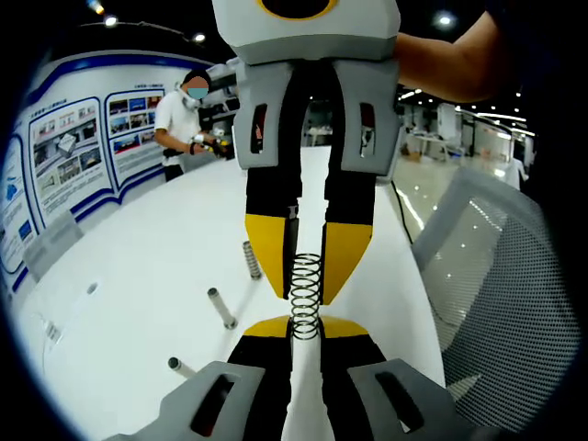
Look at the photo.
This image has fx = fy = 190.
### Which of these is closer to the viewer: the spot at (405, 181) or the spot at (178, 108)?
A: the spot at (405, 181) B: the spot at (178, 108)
B: the spot at (178, 108)

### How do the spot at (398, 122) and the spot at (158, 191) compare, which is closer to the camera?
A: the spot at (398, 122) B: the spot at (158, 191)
A: the spot at (398, 122)

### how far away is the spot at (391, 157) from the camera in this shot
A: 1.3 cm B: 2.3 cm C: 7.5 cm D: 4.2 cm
C: 7.5 cm

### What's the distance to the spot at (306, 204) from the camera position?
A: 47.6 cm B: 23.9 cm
A: 47.6 cm

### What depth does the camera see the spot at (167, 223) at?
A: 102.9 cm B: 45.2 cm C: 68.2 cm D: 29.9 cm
B: 45.2 cm

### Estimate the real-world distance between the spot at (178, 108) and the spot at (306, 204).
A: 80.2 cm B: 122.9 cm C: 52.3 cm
B: 122.9 cm

